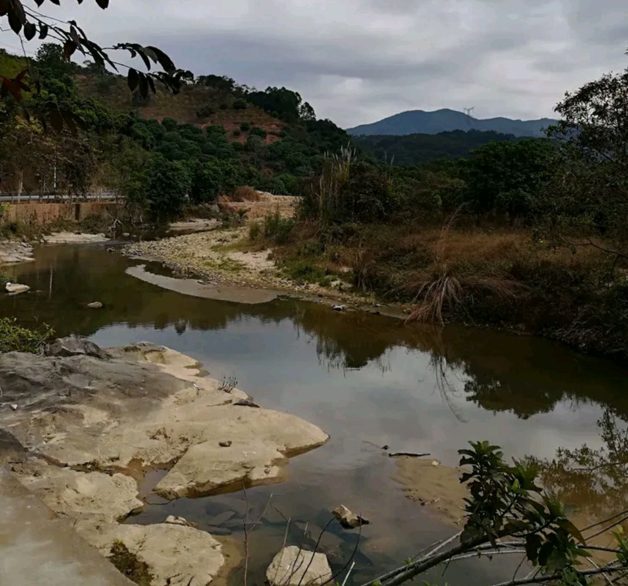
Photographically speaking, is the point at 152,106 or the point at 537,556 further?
the point at 152,106

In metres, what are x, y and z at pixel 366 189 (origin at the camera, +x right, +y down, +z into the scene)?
(1.82, -3.53, 20.09)

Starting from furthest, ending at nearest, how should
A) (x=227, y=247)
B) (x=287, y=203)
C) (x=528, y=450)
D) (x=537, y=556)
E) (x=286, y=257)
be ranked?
(x=287, y=203), (x=227, y=247), (x=286, y=257), (x=528, y=450), (x=537, y=556)

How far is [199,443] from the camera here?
244 inches

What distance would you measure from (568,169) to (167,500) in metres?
8.62

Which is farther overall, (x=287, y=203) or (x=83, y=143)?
(x=287, y=203)

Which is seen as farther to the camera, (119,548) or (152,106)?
(152,106)

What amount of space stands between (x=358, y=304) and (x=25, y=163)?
65.1 feet

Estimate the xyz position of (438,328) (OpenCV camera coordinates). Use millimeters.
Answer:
(2647, 753, 12484)

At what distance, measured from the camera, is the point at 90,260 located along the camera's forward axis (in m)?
21.3

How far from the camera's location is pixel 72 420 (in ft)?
20.8

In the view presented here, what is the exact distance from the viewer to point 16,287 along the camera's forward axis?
50.0ft

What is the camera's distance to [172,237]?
28.7 meters

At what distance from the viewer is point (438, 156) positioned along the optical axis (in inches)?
2872

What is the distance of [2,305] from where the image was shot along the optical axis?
13398 millimetres

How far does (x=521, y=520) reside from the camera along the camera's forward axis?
187 centimetres

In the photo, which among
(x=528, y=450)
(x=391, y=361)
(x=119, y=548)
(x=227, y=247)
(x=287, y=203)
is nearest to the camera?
(x=119, y=548)

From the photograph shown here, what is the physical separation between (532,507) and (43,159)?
2942 cm

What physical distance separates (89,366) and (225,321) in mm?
5514

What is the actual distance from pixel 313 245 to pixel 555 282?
8.51 m

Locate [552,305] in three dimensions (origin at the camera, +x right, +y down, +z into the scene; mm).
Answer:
(4806, 249, 11812)

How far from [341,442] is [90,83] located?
236 ft

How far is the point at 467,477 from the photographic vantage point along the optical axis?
2.05 metres
